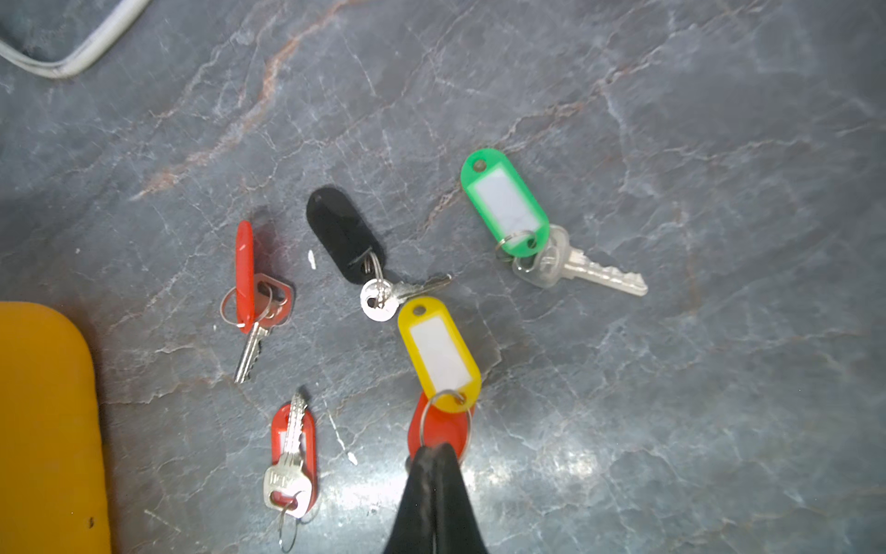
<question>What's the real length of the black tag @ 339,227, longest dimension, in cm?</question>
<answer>4.8 centimetres or so.</answer>
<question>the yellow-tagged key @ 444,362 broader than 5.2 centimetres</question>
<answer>nope</answer>
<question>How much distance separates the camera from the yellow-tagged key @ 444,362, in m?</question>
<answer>About 0.121 metres from the camera.</answer>
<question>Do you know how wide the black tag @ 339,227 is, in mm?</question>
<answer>The black tag @ 339,227: about 22 millimetres.</answer>
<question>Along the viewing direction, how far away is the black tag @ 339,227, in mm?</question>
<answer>Around 144 millimetres.</answer>
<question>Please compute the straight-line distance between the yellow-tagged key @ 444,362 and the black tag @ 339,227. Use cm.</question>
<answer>approx 7.5 centimetres</answer>
